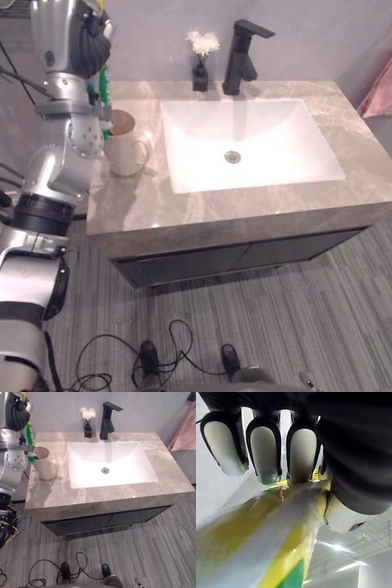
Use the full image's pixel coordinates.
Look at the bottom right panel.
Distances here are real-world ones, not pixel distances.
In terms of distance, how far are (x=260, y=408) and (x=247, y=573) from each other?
6.8 cm

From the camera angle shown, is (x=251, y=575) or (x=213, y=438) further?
(x=213, y=438)

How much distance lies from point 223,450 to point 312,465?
5.0 centimetres

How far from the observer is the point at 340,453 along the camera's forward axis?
71 mm

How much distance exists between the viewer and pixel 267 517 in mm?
86

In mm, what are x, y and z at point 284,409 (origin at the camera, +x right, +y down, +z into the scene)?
(-4, -37, 81)

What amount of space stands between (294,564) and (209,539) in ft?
0.118

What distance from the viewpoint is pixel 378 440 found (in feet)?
0.196

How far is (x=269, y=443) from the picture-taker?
99mm

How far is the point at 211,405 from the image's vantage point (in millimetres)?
81

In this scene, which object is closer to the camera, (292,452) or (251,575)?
(251,575)

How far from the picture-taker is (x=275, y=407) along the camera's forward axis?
80mm

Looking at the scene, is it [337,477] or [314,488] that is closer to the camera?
[337,477]

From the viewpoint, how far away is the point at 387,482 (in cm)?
7.4

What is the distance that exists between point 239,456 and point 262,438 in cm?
1.7

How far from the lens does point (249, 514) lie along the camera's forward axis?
3.44 inches

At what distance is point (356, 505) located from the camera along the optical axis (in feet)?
0.301

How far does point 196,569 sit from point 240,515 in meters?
0.029

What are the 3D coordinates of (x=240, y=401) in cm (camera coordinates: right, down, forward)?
(-2.3, -3.9, 7.8)

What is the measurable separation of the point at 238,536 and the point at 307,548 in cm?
3.3

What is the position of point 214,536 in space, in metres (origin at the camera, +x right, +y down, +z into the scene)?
(-0.032, 0.019, 0.076)
